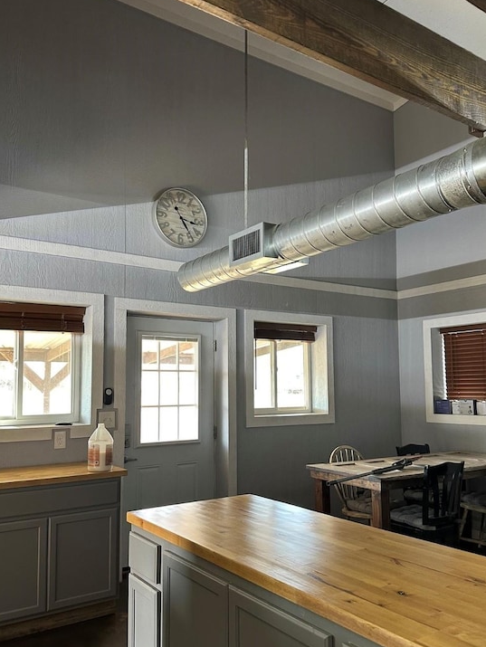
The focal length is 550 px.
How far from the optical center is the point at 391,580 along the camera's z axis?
156 cm

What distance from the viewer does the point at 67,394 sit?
4107mm

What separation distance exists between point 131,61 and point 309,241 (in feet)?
8.75

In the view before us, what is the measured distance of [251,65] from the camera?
5.32 m

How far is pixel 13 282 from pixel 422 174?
2.76 m

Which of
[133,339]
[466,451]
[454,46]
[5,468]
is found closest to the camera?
[454,46]

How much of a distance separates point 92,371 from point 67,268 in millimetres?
781

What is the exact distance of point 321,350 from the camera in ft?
18.0

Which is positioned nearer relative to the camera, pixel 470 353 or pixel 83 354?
pixel 83 354

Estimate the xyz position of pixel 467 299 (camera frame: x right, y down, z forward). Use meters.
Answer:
(2.23, -0.24, 5.44)

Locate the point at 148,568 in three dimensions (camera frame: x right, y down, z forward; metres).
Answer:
(-0.40, 1.03, 2.25)

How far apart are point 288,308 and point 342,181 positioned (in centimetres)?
162

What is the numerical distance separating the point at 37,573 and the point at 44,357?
1498mm

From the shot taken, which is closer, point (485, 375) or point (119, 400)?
point (119, 400)

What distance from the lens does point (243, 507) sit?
2.56 m

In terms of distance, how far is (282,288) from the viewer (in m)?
5.28

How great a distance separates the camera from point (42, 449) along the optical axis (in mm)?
3835

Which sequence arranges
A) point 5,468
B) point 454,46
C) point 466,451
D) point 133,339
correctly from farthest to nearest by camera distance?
point 466,451
point 133,339
point 5,468
point 454,46

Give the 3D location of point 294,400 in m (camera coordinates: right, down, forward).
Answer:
(0.51, 0.76, 5.38)

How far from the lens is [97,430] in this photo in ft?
12.1

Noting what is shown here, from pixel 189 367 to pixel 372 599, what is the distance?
3449 mm

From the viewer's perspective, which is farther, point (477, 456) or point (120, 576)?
point (477, 456)

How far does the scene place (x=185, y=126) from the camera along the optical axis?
4.79m
